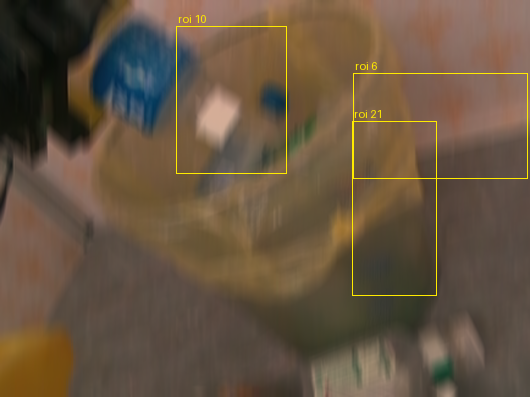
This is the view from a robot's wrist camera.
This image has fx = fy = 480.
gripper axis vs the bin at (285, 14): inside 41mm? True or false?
true
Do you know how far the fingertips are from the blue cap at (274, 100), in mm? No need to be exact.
429mm
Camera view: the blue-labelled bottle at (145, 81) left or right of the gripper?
left
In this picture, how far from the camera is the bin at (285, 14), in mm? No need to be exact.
462mm
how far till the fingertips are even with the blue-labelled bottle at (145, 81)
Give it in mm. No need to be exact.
212mm
